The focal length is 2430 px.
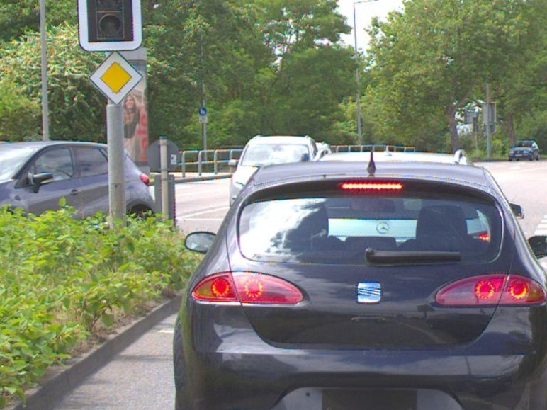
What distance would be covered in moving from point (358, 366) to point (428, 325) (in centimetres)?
34

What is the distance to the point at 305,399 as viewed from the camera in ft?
33.1

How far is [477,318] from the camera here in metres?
10.1

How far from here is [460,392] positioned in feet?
33.0

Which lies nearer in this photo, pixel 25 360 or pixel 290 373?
pixel 290 373

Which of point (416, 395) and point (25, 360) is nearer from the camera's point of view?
point (416, 395)

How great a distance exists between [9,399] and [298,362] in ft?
6.61

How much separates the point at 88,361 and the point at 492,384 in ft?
19.1

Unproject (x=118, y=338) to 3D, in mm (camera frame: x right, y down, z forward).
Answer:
(-1097, 944, 17290)

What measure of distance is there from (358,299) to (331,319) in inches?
5.4

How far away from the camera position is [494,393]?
33.1 ft

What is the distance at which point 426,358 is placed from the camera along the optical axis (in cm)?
1007

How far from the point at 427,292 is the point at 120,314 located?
7.18 meters

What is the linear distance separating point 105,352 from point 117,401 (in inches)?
69.7

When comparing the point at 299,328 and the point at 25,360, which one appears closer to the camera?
the point at 299,328

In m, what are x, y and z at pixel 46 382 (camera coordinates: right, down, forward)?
(-1.10, 0.85, 11.78)

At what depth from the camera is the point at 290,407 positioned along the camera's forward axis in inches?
399

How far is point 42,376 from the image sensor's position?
13.5 metres

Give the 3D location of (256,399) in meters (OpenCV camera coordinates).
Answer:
(-0.07, 0.80, 10.15)

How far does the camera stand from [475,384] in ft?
32.9

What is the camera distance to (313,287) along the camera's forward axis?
10.3 metres
